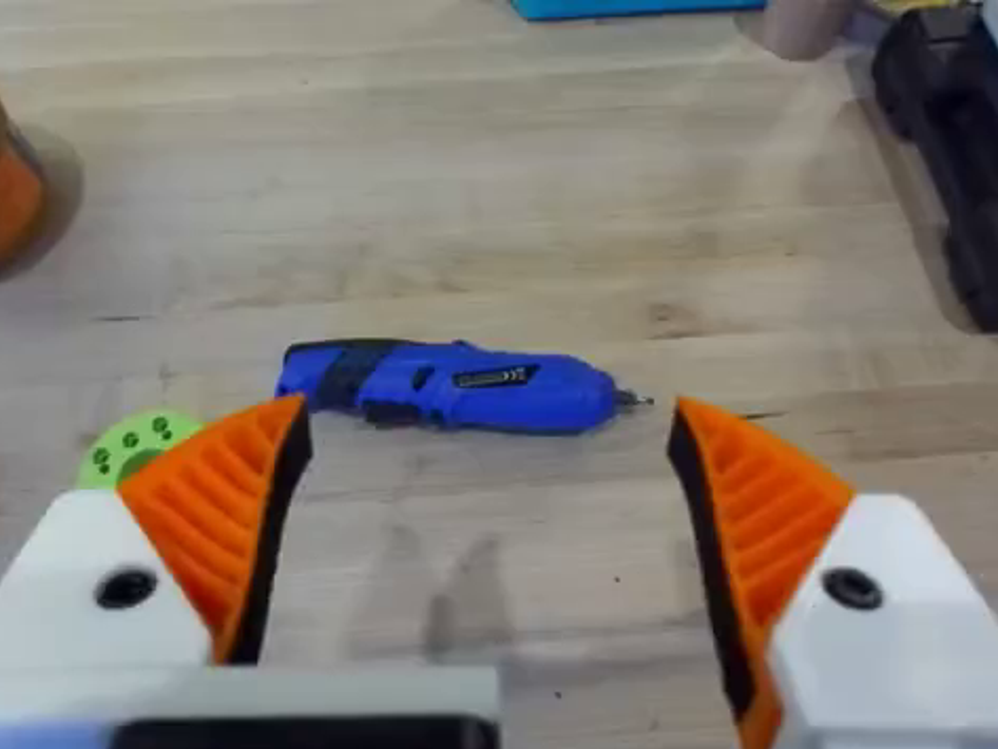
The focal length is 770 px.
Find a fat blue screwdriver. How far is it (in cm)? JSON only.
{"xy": [410, 382], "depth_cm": 45.4}
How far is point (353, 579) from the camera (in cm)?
45.8
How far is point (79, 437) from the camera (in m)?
0.495
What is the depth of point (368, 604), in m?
0.453
